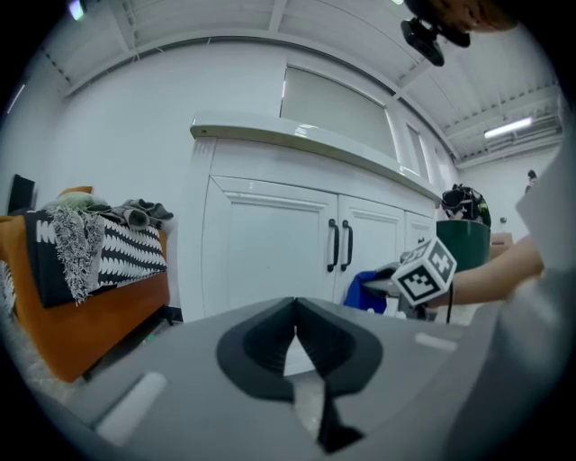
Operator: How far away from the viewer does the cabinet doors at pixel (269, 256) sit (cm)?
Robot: 26.7 centimetres
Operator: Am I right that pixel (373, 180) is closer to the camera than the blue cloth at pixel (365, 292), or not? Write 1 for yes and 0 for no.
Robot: 0
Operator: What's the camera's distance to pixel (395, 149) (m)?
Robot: 1.391 metres
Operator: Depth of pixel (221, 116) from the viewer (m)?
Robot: 0.207 metres
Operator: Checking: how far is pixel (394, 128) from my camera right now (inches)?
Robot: 54.0 inches
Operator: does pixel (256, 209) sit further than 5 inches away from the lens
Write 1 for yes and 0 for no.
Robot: 1
